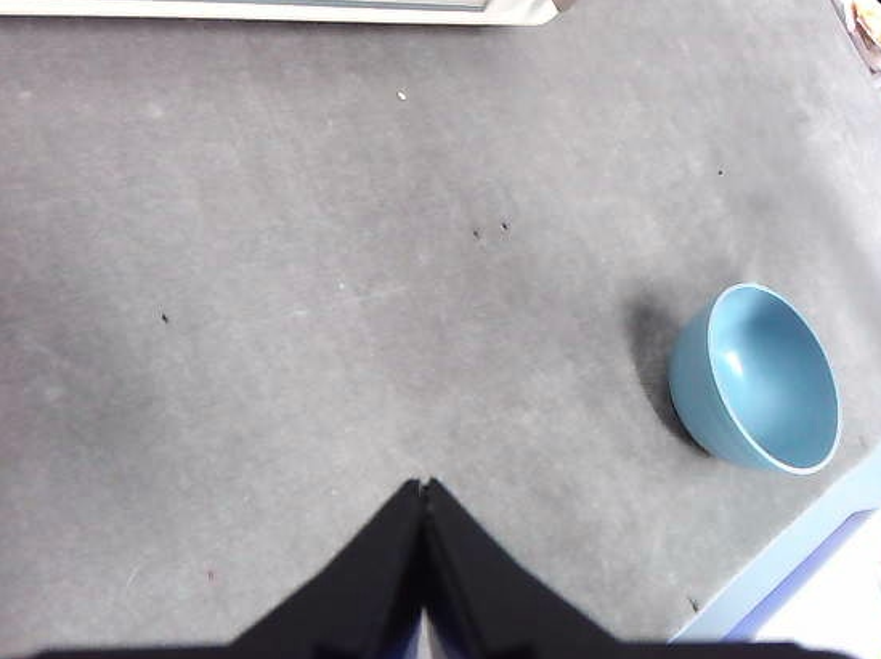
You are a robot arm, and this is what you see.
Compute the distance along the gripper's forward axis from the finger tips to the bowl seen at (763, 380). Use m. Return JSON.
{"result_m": 0.358}
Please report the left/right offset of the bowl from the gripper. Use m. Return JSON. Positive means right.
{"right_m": 0.232}
